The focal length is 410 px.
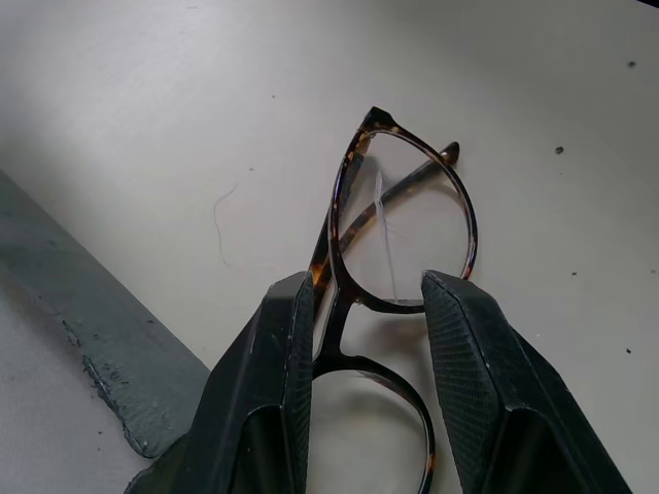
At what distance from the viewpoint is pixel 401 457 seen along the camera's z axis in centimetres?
10.1

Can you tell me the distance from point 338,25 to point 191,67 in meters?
0.058

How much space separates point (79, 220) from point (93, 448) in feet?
0.245

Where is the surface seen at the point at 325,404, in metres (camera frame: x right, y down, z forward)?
(-0.001, 0.042, 0.108)

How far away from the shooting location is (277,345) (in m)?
0.071

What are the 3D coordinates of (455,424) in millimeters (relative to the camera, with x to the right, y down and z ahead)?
(28, 39, 89)

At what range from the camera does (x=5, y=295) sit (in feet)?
0.423

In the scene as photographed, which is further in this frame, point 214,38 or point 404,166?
point 214,38

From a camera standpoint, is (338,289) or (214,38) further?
(214,38)

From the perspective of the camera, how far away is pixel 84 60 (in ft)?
0.539

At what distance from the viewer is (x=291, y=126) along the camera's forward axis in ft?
0.450

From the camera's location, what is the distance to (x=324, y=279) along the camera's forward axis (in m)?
0.121

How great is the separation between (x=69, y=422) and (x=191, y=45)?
138 millimetres

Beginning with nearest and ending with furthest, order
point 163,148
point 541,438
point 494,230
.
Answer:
point 541,438 < point 494,230 < point 163,148

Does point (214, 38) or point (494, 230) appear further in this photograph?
point (214, 38)

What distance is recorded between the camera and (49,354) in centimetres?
12.3

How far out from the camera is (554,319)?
0.333 feet

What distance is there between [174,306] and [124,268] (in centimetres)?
2.4

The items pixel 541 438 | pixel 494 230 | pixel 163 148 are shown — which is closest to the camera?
pixel 541 438

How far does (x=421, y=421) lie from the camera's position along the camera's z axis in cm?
10.2

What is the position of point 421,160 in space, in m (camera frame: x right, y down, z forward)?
(0.029, -0.028, 0.126)

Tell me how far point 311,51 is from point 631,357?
5.32 inches

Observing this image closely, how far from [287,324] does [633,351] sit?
0.086 m
